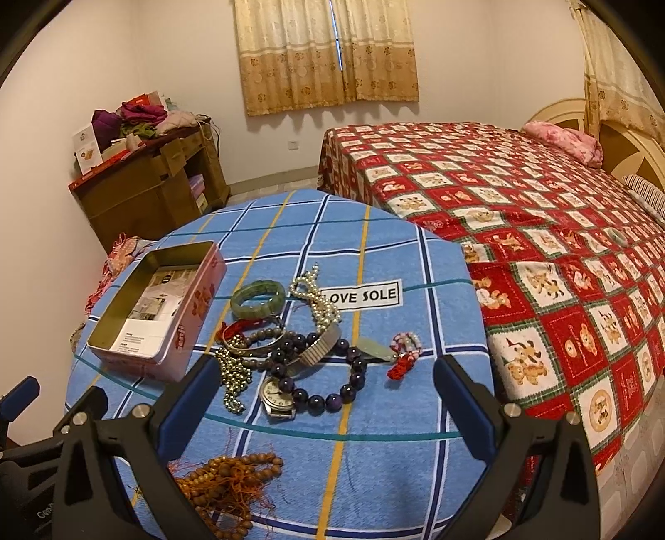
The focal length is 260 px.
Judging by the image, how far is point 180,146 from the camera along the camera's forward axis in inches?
43.09

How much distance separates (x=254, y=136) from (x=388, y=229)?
2083 mm

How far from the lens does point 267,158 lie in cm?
206.6

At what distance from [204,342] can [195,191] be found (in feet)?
5.067

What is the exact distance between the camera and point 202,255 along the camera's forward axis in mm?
356

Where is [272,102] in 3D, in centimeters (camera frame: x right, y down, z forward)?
(-42.7, -148.2, 166.6)

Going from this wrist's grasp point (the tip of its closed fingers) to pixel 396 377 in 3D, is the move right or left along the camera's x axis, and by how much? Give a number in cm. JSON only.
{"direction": "right", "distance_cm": 5.5}

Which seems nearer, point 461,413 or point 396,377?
point 461,413

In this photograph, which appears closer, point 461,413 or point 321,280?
point 461,413

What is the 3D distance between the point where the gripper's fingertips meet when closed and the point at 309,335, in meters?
0.111

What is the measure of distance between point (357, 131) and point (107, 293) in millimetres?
1166

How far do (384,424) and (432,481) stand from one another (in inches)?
2.43

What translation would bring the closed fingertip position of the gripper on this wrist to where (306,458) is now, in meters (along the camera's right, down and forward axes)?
(-0.015, 0.094, 0.028)

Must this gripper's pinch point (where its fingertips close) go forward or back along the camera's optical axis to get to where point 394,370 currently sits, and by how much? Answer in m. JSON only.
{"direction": "forward", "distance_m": 0.060}

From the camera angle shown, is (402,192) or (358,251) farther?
(402,192)

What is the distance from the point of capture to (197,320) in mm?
273

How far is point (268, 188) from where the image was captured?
2.168m

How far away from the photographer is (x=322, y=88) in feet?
5.354

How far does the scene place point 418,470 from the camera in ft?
0.445

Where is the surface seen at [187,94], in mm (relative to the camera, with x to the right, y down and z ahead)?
(-1163, -1604, 1466)

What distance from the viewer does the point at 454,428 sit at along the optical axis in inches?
6.05

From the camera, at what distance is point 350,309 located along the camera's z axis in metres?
0.270

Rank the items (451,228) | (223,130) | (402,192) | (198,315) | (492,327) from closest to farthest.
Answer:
(492,327), (198,315), (451,228), (402,192), (223,130)

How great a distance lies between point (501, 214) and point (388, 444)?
1.336 ft

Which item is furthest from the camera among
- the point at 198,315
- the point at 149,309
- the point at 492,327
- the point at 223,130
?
the point at 223,130

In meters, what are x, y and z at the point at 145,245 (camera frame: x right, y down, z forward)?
(-0.929, -0.199, 1.075)

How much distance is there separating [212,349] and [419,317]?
22.0 centimetres
